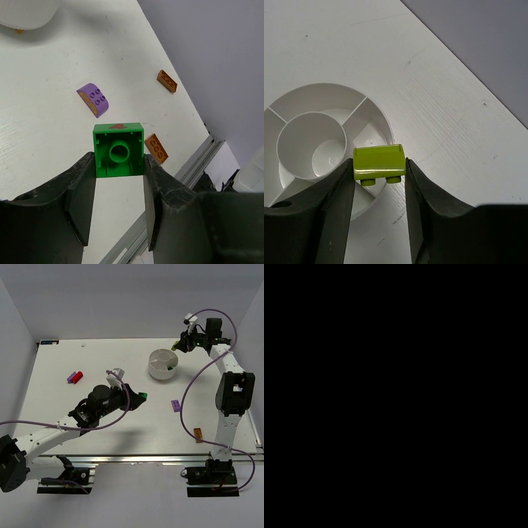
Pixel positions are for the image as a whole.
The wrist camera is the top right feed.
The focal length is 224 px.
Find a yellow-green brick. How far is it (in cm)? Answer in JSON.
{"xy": [378, 161], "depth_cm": 14.2}
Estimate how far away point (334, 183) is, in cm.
9.9
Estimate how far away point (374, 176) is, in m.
0.140
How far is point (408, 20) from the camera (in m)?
0.372
